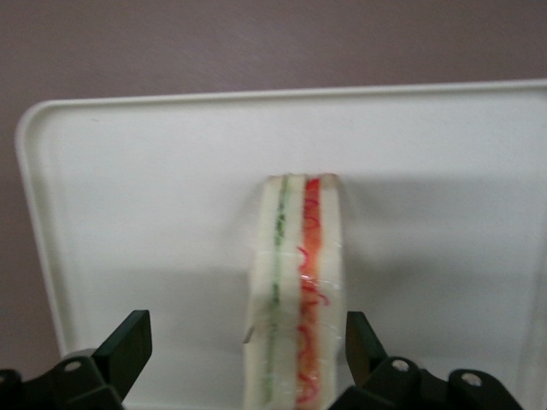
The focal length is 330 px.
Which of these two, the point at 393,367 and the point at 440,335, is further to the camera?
the point at 440,335

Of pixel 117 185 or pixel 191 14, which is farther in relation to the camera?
pixel 117 185

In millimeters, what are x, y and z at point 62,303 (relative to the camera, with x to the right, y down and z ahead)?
(-174, 77, 269)

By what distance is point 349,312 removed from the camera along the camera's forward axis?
142 millimetres

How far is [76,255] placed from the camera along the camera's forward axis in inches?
10.20

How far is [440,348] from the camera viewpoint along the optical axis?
250 mm

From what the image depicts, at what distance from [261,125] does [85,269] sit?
0.589 ft

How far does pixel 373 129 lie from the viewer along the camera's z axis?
0.712 feet

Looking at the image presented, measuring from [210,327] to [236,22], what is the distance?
222 mm

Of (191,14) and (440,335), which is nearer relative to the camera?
(191,14)

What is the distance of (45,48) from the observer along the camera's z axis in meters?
0.23

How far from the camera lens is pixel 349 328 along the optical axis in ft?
0.45

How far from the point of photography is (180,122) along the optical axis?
0.23 meters

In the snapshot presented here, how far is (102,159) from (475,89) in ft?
0.83

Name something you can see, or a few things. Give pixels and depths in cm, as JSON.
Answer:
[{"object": "sandwich", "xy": [295, 289], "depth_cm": 17.1}]

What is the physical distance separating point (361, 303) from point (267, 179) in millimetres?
116

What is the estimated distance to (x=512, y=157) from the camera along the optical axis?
213 mm

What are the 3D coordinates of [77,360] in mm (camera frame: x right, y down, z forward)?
(-64, 49, 106)
